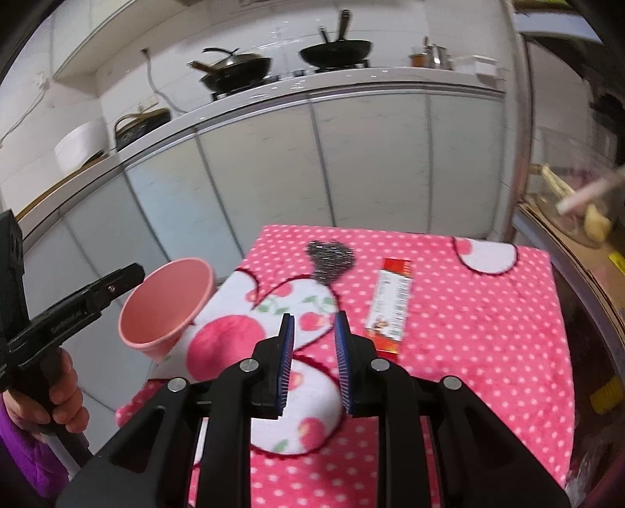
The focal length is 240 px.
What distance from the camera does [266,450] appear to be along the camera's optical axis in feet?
0.554

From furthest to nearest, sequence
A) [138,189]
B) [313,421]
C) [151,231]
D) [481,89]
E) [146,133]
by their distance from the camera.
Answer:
[151,231] → [138,189] → [146,133] → [481,89] → [313,421]

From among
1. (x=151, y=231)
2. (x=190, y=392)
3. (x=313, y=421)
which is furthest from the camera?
(x=151, y=231)

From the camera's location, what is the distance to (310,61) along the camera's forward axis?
2.467 ft

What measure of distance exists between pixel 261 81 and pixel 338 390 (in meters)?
1.078

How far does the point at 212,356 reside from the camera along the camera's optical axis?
0.265m

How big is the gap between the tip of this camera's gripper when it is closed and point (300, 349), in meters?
0.147

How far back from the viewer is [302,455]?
162mm

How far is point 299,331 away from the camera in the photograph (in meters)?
0.278

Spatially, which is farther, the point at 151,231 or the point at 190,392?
the point at 151,231

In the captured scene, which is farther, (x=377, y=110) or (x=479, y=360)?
(x=377, y=110)

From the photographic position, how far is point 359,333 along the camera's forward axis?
0.851 ft

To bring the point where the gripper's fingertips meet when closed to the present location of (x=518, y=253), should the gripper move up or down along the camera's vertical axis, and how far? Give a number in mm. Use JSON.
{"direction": "up", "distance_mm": 43}

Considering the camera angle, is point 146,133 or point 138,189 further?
point 138,189

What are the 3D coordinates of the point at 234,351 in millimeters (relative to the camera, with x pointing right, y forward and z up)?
(-97, 268, -115)

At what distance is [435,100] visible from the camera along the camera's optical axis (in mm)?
606

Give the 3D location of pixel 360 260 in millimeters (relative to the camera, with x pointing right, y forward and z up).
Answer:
(69, 351, -4)

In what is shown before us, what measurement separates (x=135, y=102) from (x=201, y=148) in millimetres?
942

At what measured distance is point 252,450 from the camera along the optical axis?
0.169 metres

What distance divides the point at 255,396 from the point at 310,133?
0.770m

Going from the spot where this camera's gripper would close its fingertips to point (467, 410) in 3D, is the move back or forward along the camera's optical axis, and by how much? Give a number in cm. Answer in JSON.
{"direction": "back", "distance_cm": 7.8}

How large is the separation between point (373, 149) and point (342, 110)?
170 millimetres

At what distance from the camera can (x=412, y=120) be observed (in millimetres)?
660

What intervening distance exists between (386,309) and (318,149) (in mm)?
638

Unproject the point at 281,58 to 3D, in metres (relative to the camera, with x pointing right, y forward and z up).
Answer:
(-0.167, 0.918, 1.034)

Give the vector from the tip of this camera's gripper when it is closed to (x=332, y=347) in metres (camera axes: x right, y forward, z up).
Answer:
(0.019, 0.124, -0.063)

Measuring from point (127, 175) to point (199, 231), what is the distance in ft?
1.346
